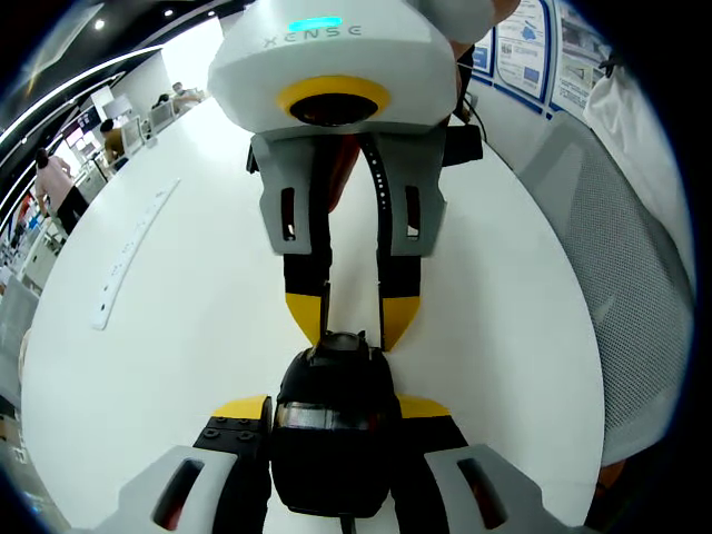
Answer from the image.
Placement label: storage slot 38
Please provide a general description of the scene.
A gripper holds a dark object with a shiny band above a white tabletop, while a second, white and grey gripping device with yellow tips reaches towards it from above. The setting appears to be an office, with several people and workstations in the background and notices on the wall.

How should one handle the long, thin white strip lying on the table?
Grip it gently near its middle and keep it level so that it does not bend.

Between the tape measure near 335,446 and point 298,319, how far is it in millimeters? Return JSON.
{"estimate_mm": 88}

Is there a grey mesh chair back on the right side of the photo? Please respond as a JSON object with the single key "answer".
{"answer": "yes"}

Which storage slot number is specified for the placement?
The specified storage slot is number 38.

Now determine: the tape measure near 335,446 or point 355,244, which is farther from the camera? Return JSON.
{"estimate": "point 355,244"}

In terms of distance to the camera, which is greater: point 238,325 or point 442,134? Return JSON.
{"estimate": "point 238,325"}

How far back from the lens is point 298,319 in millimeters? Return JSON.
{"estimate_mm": 140}

